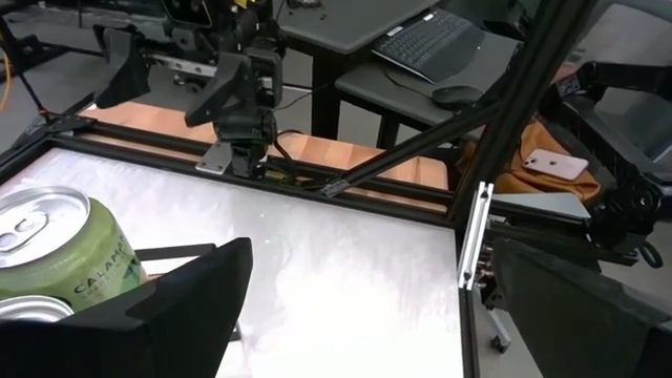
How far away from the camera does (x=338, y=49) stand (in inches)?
27.72

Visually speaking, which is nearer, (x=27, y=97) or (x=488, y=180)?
(x=488, y=180)

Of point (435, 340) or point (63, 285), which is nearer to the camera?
point (63, 285)

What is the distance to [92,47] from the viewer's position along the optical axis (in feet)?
8.762

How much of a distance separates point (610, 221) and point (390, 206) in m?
0.336

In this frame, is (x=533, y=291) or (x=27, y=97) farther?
(x=27, y=97)

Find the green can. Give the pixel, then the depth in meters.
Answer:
(63, 252), 0.165 meters

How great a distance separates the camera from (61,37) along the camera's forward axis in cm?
273.4

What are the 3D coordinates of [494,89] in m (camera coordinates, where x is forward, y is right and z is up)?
(0.396, 0.182, 0.121)

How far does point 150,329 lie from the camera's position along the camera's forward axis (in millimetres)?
60

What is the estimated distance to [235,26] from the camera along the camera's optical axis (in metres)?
0.333

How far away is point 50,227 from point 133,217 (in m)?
0.383

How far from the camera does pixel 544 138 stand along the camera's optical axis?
0.968 metres

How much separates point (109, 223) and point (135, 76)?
0.192m

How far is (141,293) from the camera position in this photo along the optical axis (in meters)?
0.069

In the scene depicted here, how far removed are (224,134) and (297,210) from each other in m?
0.162

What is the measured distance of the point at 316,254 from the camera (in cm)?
49.7

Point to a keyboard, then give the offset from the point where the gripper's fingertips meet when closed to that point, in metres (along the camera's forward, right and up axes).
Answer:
(426, 42), offset (0.744, 0.211, 0.398)

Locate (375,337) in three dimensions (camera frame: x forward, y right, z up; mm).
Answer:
(417, 45, -178)
